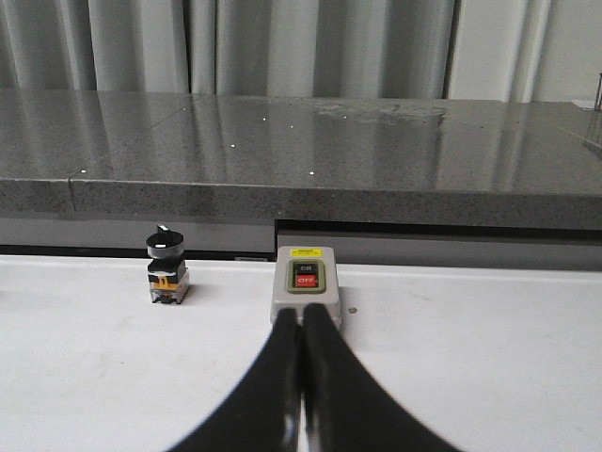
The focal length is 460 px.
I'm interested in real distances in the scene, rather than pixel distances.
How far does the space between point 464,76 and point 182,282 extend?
870mm

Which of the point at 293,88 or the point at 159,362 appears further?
the point at 293,88

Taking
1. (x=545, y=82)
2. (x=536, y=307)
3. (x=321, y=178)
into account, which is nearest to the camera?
(x=536, y=307)

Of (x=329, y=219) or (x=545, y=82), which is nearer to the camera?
(x=329, y=219)

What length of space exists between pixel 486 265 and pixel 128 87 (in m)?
0.931

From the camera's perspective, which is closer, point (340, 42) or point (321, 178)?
point (321, 178)

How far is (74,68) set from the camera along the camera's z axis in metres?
1.086

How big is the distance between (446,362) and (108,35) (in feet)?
3.342

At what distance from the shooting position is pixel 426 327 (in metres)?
0.433

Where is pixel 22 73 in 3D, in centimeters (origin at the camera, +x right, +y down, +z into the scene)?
(-64.9, -33.1, 109.9)

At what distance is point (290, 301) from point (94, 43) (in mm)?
936

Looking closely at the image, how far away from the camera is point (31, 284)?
0.489 metres

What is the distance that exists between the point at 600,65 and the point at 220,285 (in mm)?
999

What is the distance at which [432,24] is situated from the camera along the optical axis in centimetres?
103.7

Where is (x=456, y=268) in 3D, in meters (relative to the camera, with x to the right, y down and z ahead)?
(0.181, 0.061, 0.532)

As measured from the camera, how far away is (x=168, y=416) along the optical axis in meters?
0.334

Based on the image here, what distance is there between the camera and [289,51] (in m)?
1.094

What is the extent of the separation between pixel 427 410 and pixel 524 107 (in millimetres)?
823

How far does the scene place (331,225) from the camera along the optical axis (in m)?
0.530

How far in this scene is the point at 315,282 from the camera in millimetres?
403

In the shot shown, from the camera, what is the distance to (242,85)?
111.7cm

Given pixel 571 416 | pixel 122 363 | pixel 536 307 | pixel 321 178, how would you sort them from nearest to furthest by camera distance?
pixel 571 416
pixel 122 363
pixel 536 307
pixel 321 178

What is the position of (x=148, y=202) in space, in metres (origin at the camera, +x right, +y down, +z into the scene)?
(-0.165, -0.013, 0.512)
